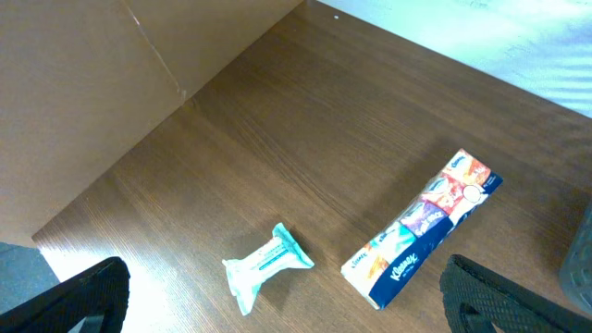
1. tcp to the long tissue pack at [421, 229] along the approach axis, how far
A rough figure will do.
Roughly 0.26 metres ahead of the tips.
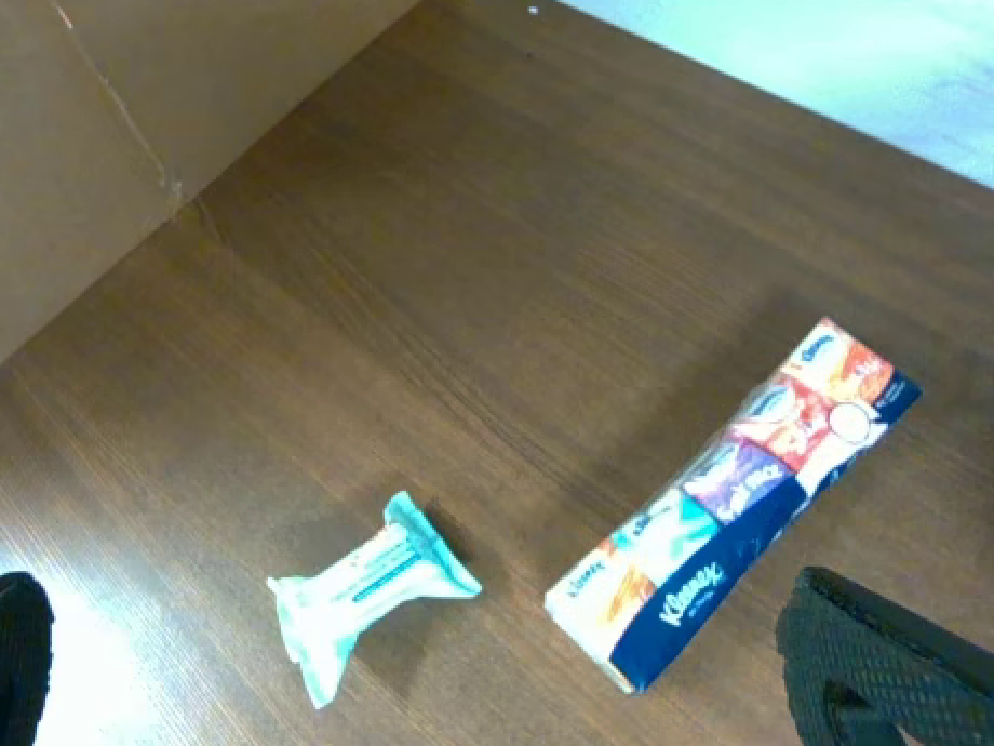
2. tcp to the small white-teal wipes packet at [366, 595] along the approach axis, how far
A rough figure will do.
Roughly 0.25 metres ahead of the tips.
